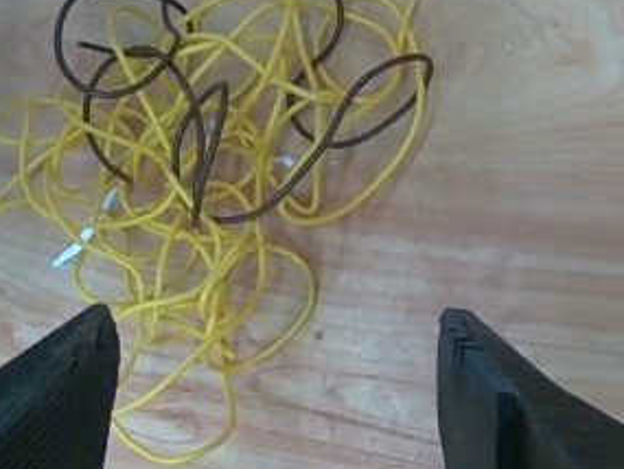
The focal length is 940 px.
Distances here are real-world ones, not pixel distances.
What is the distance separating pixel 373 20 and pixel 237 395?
0.372 ft

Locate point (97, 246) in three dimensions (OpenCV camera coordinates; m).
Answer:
(-0.067, 0.004, 0.296)

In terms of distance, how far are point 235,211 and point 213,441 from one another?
67mm

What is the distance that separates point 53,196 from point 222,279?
6.8 cm

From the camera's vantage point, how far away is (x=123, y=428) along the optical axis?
289 millimetres

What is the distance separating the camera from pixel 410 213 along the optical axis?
255 millimetres

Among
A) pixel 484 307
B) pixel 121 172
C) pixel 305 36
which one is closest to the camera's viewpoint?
pixel 484 307

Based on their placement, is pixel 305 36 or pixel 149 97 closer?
pixel 305 36

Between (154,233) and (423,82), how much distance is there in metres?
0.095

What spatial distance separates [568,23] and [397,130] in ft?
0.172

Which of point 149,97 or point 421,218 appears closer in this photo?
point 421,218

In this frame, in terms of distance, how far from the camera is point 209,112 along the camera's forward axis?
281mm

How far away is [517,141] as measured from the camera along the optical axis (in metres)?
0.243

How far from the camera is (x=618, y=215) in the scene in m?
0.232

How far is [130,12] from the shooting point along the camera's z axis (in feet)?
0.970

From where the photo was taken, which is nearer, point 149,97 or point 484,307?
point 484,307

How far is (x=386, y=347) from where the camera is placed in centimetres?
25.5

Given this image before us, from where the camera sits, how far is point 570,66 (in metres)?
0.239

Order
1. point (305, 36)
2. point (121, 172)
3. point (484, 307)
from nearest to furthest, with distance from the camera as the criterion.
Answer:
point (484, 307)
point (305, 36)
point (121, 172)

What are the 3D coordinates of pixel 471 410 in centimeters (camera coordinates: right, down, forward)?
(2.0, 2.2, 11.7)

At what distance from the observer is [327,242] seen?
0.264 metres

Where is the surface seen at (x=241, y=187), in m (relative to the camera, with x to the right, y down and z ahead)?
(-0.020, -0.014, 0.274)

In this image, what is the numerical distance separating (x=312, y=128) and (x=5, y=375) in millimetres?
165
